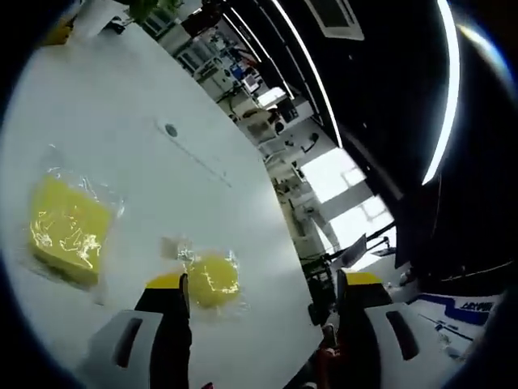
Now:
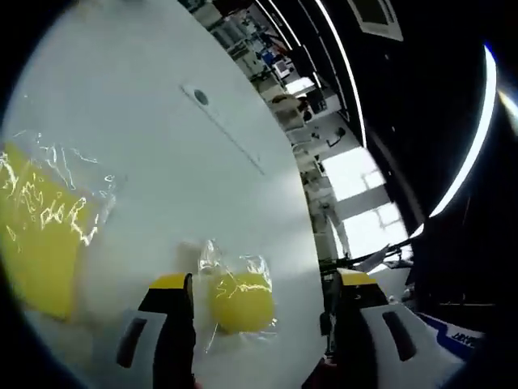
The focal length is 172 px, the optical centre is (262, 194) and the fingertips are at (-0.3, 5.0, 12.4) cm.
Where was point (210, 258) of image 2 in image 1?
[186, 248]
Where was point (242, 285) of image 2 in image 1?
[212, 268]
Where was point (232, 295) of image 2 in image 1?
[206, 277]
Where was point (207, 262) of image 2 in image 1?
[184, 251]
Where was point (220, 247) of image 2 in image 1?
[192, 239]
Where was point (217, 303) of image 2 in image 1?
[194, 282]
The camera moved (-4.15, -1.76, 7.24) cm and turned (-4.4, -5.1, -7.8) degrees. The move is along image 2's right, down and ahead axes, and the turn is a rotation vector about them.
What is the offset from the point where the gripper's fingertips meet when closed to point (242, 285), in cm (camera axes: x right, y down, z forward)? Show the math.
Match in image 1: (212, 268)
Lens distortion: small
Without the rotation = (212, 268) rotated by (4.4, 5.1, 7.8) degrees = (221, 245)
Disparity in y = 245 - 285 = -40 px
Pixels from centre = 245 - 194 = 51 px
Depth = (focal length * move down - pixels from centre * move ahead) / disparity = (172 * (-1.76) - 51 * 7.24) / (-40) = (-302.72 - 369.24) / (-40) = -671.96 / (-40) = 16.8 cm
Right of the camera ≈ -2.2 cm
Down from the camera ≈ 9.9 cm
Offset = (right, down, depth) - fingertips = (-2.2, 9.9, 16.8) - (-0.3, 5.0, 12.4) = (-1.9, 4.9, 4.4) cm
Would the fingertips close on that exact spot? no
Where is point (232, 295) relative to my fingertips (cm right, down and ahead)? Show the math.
Match in image 1: (206, 277)
Lens distortion: too large to triangulate
Depth ≈ 14.9 cm
Right of the camera ≈ -3.0 cm
Down from the camera ≈ 10.0 cm
Offset = (right, down, depth) - fingertips = (-3.0, 10.0, 14.9) - (-0.3, 5.0, 12.4) = (-2.7, 5.0, 2.5) cm
Would the fingertips close on that exact spot? no
